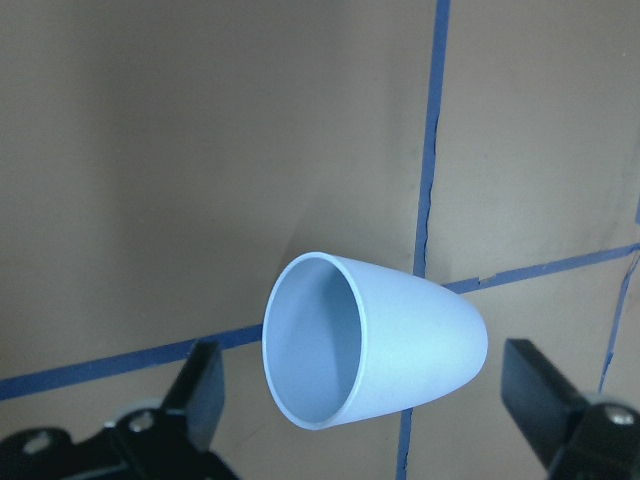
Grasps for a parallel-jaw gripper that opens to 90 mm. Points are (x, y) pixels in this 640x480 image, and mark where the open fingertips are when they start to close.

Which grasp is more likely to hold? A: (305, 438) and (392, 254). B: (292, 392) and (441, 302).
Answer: A

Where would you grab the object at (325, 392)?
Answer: [[352, 429], [410, 254]]

